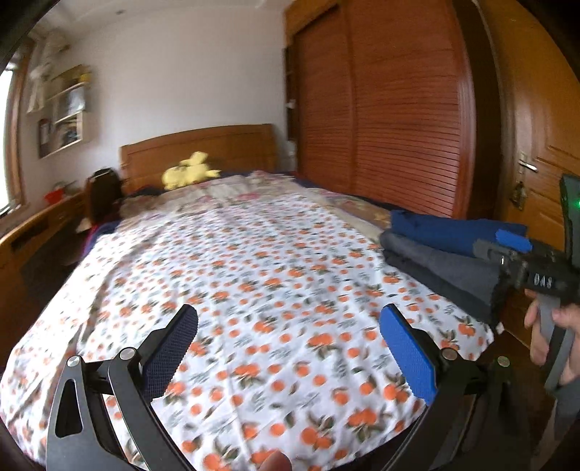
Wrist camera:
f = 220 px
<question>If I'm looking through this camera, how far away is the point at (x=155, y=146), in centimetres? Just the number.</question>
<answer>158.4</answer>
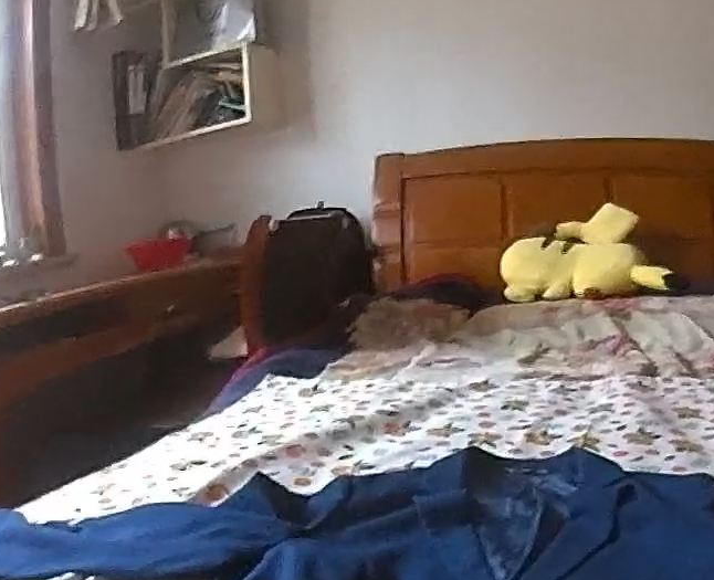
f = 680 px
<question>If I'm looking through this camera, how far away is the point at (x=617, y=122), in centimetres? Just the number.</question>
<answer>199.6</answer>
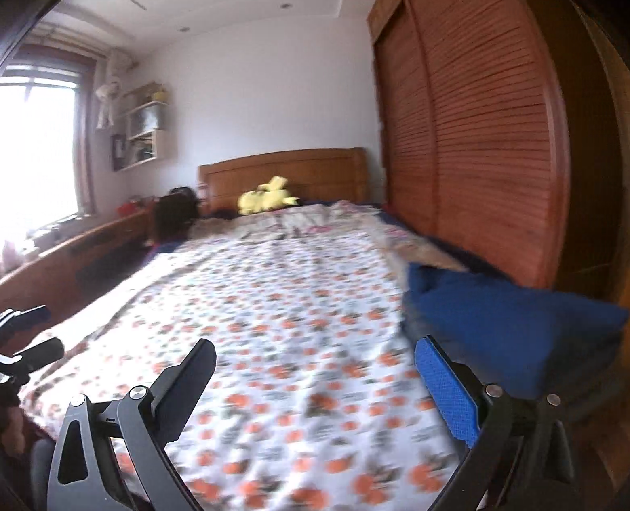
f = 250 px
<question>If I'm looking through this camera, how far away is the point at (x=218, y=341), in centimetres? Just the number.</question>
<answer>51.4</answer>
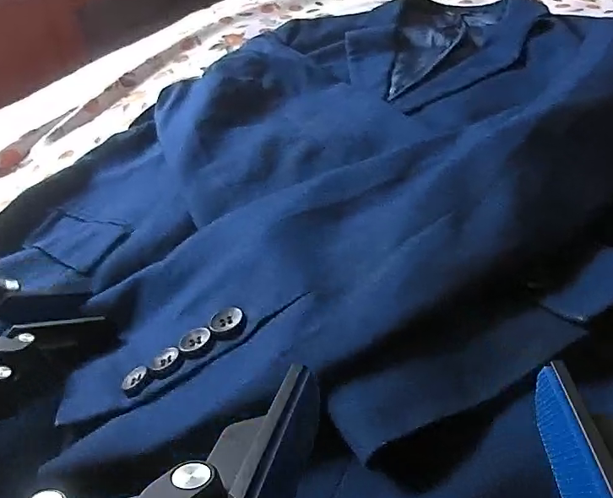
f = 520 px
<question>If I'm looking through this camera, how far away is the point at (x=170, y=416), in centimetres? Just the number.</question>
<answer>17.2</answer>
